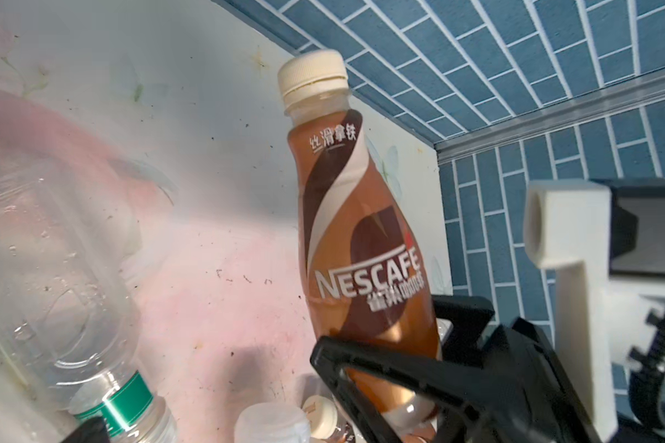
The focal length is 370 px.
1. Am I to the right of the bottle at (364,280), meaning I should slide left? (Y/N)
N
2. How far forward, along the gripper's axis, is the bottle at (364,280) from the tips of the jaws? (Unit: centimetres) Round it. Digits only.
7
